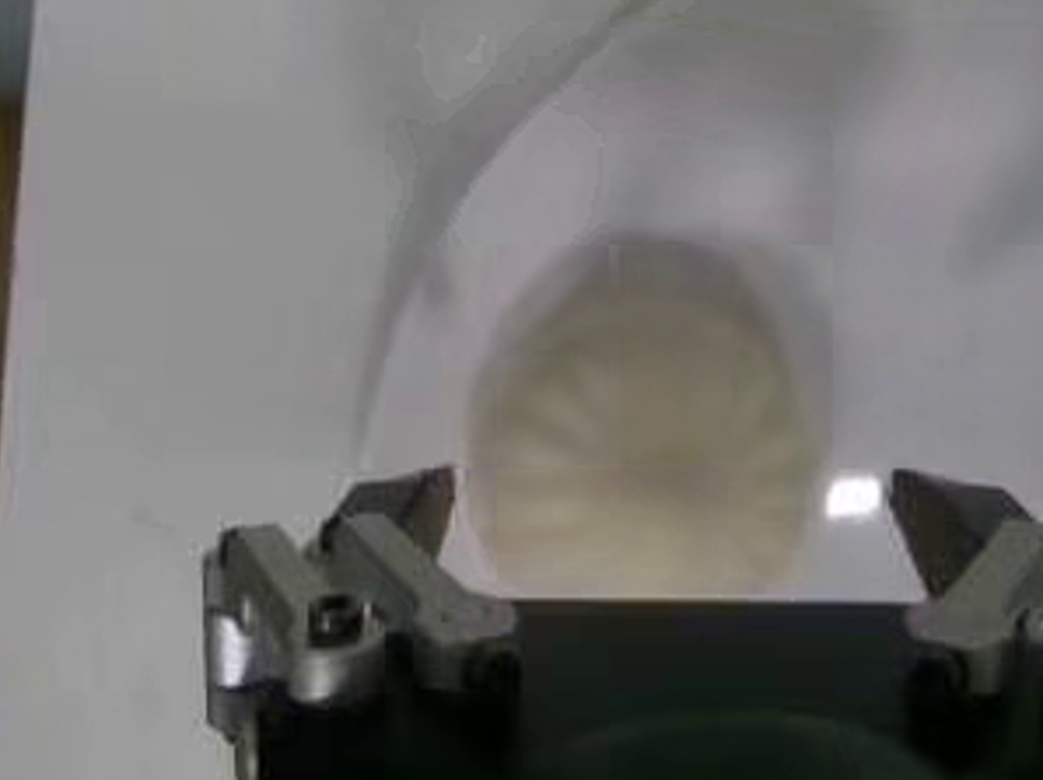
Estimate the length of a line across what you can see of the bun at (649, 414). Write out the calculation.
Physical size ≈ 9.1 cm
Endpoints: (467, 414), (824, 414)
Apparent size = 824 - 467 = 357 px
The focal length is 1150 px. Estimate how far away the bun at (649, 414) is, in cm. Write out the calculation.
Distance from the camera = focal length * physical size / apparent size = 1150 * 9.1 / 357 = 29.3 cm
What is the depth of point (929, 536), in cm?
20.5
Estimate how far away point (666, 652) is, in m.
0.15
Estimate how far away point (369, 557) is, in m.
0.17
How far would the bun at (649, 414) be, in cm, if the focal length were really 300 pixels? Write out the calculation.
Distance from the camera = focal length * physical size / apparent size = 300 * 9.1 / 357 = 7.6 cm
